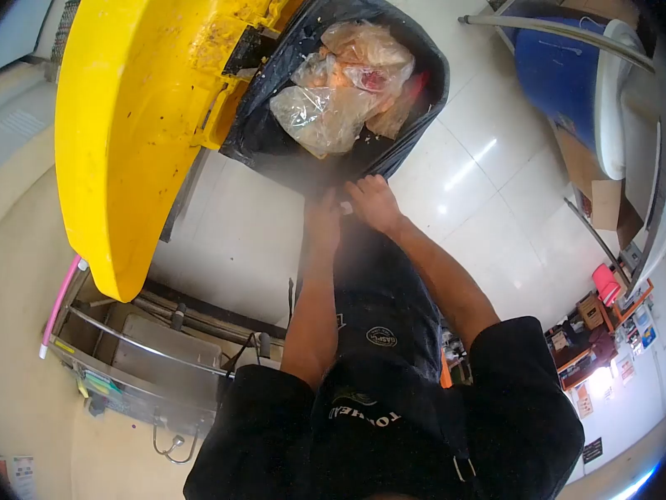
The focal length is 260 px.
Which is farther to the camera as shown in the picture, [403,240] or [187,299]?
[187,299]

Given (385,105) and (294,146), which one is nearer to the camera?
(385,105)

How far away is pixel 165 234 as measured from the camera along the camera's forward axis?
0.870 metres

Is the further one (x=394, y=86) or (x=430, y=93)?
(x=394, y=86)

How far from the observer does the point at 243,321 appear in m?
1.636

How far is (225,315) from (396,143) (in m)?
1.542

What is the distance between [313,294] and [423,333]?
0.736ft

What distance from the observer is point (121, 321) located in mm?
877

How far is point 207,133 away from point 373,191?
1.086ft

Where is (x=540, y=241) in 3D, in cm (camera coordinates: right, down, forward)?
(154.5, -6.2, 145.4)

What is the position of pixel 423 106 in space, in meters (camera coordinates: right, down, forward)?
(0.172, -0.267, 0.406)

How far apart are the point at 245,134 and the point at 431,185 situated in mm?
921

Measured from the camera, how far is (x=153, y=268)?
4.211ft

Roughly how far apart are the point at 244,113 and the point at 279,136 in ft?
0.442

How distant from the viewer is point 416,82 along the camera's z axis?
0.412m

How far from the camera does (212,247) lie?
130.6 centimetres

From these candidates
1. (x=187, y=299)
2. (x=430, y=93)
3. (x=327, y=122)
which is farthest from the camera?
(x=187, y=299)

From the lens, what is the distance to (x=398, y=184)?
110.9 cm

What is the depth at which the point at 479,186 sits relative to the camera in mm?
1136

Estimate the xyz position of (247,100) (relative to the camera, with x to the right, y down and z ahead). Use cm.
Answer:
(-14.1, -25.1, 36.1)

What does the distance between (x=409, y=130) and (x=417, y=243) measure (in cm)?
21.2

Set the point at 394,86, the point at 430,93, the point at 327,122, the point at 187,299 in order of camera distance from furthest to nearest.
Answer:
the point at 187,299, the point at 327,122, the point at 394,86, the point at 430,93

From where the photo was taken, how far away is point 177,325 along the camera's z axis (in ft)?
3.501
